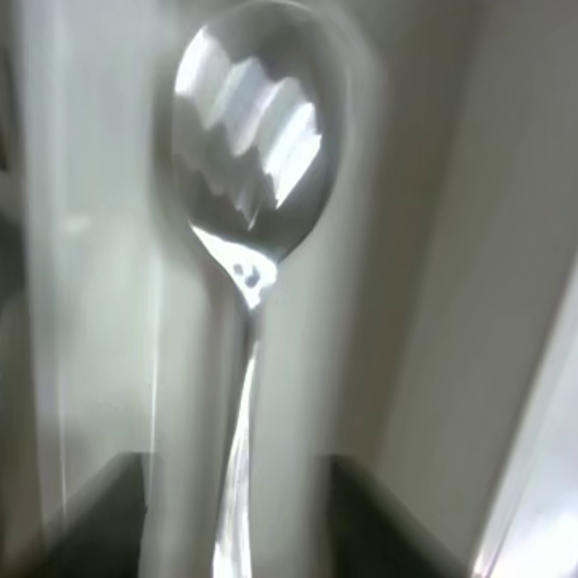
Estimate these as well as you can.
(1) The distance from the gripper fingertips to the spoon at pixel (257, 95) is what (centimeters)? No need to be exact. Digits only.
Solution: 9
